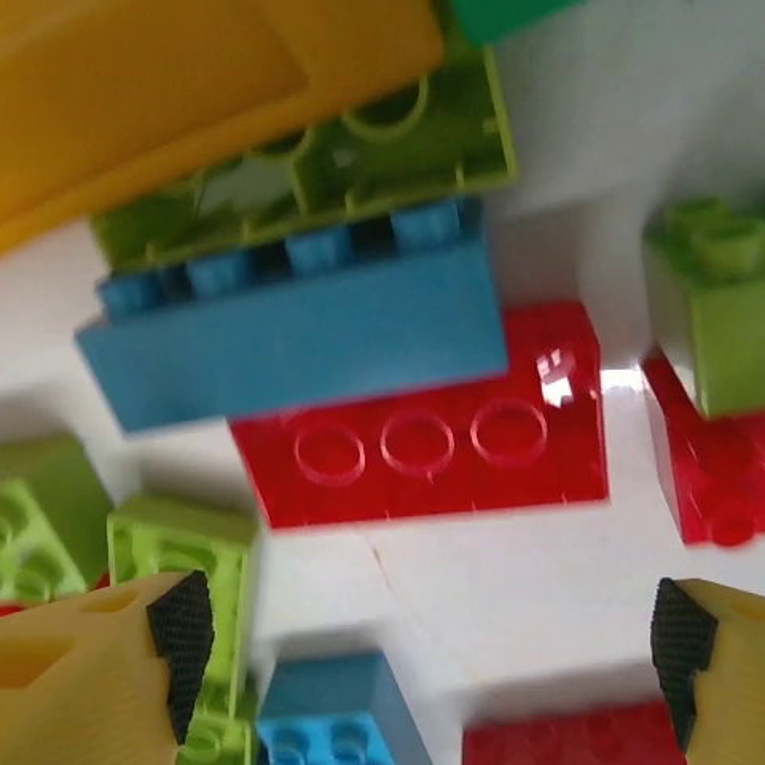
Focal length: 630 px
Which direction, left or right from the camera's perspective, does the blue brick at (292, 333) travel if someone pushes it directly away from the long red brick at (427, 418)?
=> left
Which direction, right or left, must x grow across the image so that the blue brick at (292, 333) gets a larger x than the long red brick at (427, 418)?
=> left
